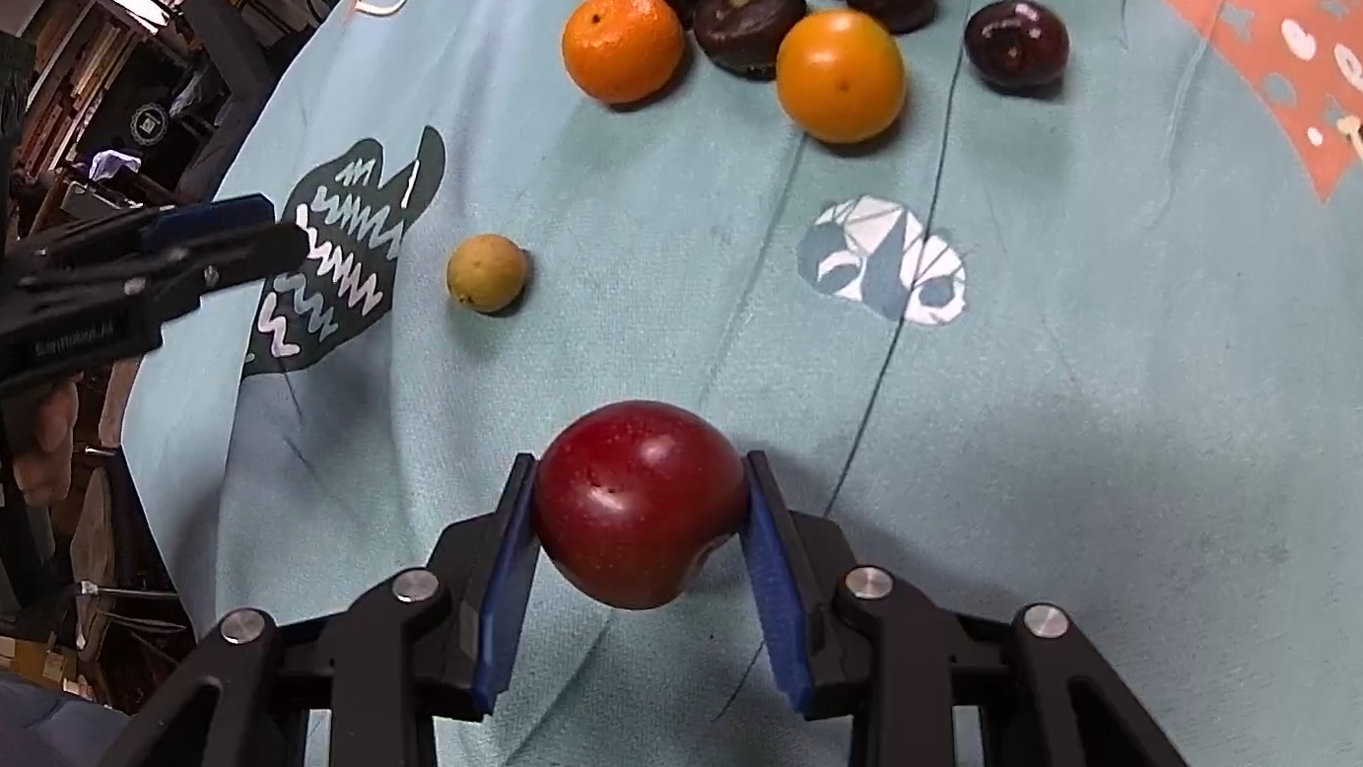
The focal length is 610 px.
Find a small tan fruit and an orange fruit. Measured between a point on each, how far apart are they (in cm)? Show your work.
Small tan fruit: at (485, 275), depth ≈ 18.9 cm
Orange fruit: at (622, 43), depth ≈ 19.2 cm
Gap across the image ≈ 9.1 cm
Depth gap = 19.2 − 18.9 = 0.3 cm
Total distance = √(gap across the image² + depth gap²) = √(9.1² + 0.3²) = 9.1 cm
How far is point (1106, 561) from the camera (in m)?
0.10
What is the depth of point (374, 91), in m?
0.33
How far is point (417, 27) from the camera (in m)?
0.34
